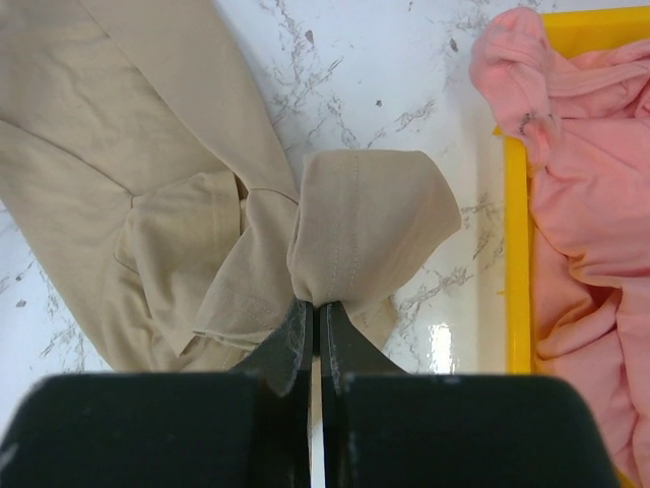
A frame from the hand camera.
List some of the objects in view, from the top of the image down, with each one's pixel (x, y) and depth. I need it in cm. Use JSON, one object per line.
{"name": "yellow plastic bin", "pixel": [570, 34], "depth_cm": 26.9}
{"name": "pink shirt", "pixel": [582, 121], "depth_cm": 27.9}

